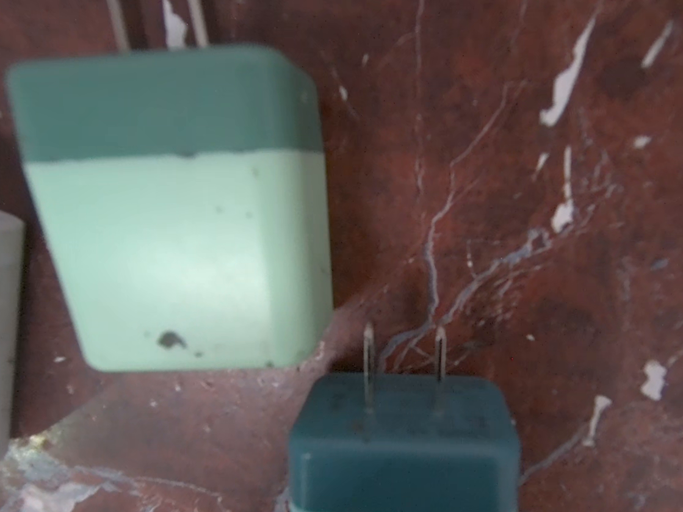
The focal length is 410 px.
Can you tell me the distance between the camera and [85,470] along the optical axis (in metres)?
0.110

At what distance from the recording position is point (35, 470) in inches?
4.44

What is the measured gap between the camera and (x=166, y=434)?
0.342 ft

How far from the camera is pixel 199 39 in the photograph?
8.7 cm

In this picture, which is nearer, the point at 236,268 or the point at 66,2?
the point at 236,268

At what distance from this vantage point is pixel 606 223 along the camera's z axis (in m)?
0.078

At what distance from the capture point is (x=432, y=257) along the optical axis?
0.280 ft

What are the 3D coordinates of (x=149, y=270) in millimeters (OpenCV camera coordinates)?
(-29, 2, 67)

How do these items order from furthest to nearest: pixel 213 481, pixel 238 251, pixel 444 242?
1. pixel 213 481
2. pixel 444 242
3. pixel 238 251

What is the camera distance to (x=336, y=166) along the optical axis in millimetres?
86

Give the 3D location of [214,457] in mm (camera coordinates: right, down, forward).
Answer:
(-31, 47, 103)

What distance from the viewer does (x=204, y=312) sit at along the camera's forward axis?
0.067 metres

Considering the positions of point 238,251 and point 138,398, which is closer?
point 238,251

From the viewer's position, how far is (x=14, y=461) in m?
0.113

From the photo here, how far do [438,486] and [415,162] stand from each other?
5.7cm

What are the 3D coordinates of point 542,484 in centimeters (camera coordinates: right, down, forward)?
(4.8, 5.1, 8.9)

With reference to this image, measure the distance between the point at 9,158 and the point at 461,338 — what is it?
0.102 meters

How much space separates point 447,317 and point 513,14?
55 millimetres

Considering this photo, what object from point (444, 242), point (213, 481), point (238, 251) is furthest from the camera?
point (213, 481)

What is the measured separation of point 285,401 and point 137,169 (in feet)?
0.186

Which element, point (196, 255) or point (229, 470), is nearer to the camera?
point (196, 255)

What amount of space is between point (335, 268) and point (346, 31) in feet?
0.139
